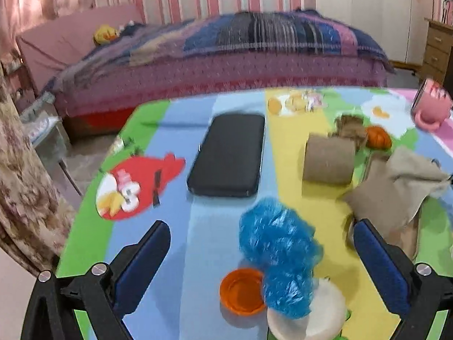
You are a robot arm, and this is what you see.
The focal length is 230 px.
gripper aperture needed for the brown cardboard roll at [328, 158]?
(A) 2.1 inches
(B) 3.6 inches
(A) 2.1 inches
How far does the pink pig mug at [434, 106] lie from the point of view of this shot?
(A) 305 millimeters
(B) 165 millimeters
(A) 305 millimeters
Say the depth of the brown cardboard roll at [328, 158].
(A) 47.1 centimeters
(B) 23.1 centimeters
(B) 23.1 centimeters
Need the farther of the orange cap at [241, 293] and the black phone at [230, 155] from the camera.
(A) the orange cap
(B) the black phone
(B) the black phone
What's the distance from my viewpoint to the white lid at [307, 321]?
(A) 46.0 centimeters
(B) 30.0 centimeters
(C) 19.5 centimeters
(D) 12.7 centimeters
(D) 12.7 centimeters
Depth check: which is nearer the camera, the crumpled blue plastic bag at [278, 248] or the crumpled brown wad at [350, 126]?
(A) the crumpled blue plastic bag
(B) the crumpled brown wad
(A) the crumpled blue plastic bag
